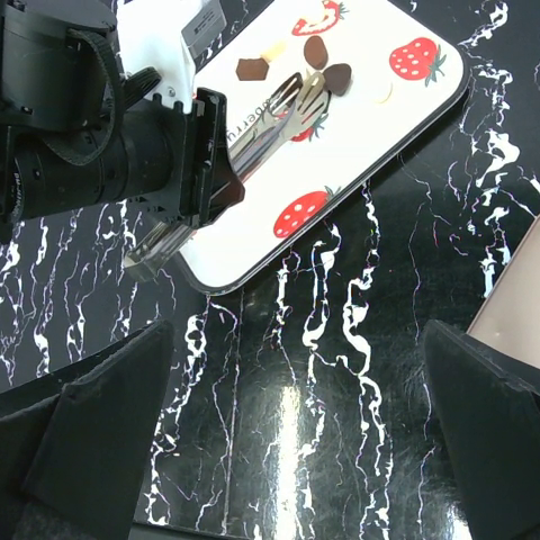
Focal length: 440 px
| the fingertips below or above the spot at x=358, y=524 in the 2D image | above |
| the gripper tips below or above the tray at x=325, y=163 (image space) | below |
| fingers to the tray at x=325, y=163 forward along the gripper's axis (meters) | 0.298 |
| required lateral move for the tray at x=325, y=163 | right |
